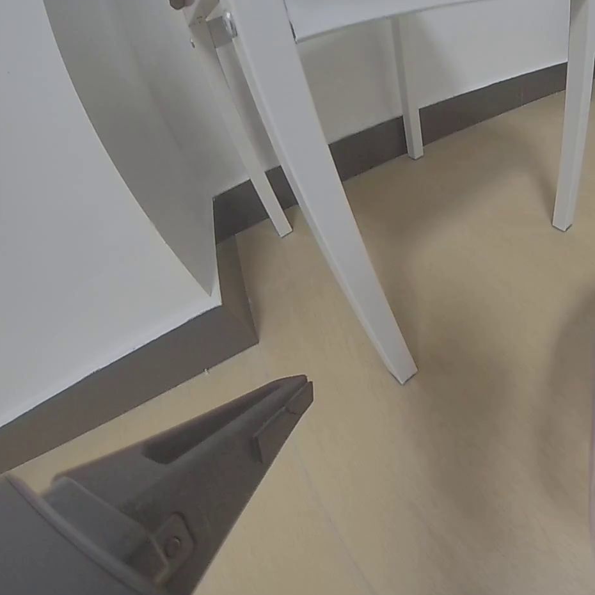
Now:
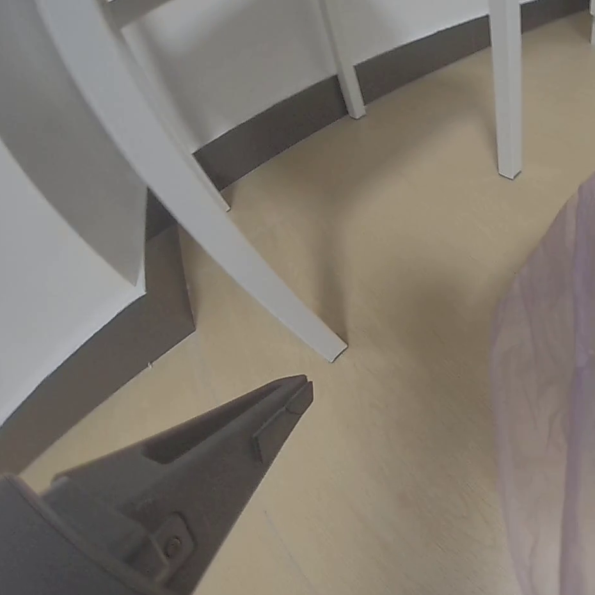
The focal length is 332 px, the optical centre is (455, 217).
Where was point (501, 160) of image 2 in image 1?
[557, 214]
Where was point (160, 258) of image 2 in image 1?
[227, 272]
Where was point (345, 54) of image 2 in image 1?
[412, 98]
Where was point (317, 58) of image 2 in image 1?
[386, 99]
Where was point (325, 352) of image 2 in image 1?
[399, 375]
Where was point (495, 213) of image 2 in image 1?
[550, 261]
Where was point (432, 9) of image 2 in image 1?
[490, 62]
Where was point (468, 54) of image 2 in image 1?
[516, 106]
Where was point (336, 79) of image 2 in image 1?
[401, 120]
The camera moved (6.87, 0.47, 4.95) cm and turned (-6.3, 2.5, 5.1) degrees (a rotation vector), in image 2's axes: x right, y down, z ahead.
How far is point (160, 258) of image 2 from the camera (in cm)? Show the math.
Same point in image 1: (227, 272)
Lens distortion: too large to triangulate
Depth: about 37.1 cm
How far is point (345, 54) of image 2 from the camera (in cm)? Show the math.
Same point in image 1: (412, 98)
Lens distortion: too large to triangulate
Depth: about 56.5 cm
